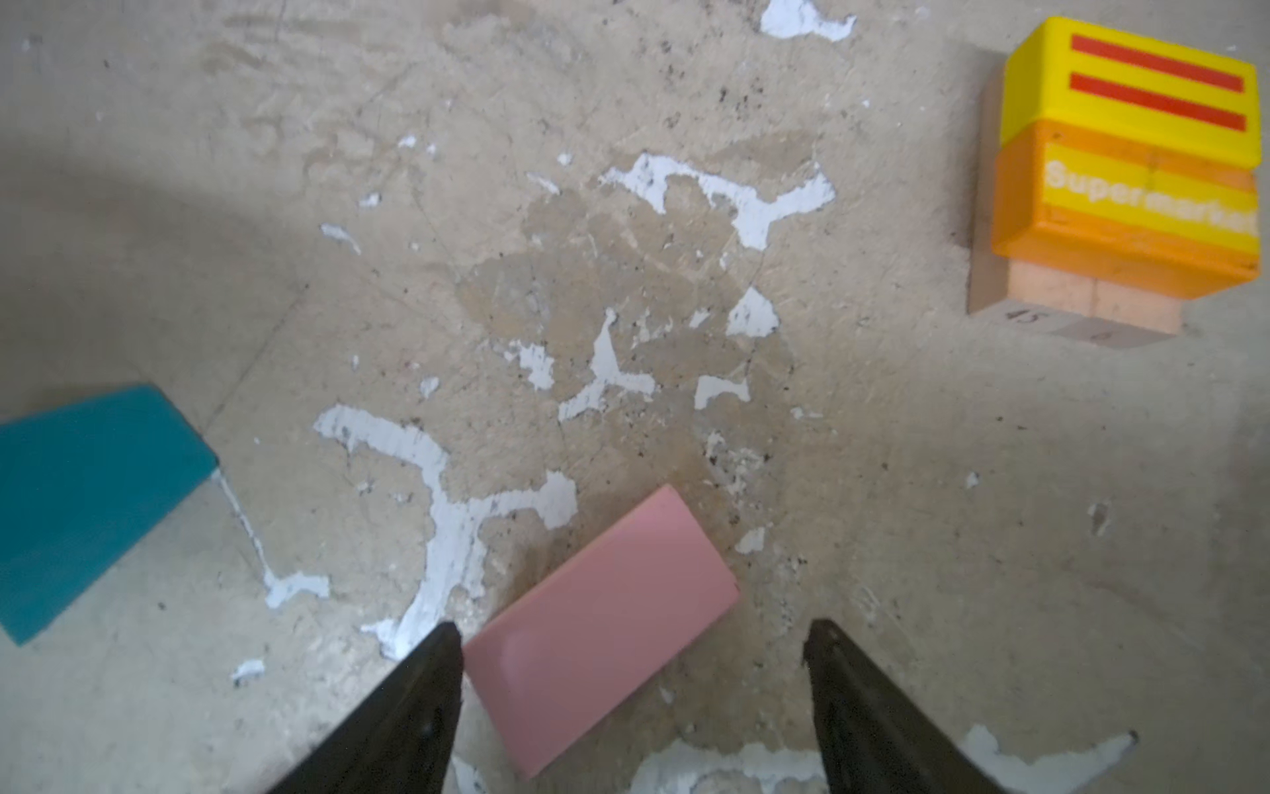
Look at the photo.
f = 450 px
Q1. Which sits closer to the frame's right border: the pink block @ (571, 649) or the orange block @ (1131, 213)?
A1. The orange block

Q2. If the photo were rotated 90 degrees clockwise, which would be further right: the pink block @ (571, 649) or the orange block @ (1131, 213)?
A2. The orange block

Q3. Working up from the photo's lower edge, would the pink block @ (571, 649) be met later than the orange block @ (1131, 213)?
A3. No

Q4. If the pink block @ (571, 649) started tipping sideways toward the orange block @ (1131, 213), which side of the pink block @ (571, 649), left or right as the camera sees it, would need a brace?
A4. Right

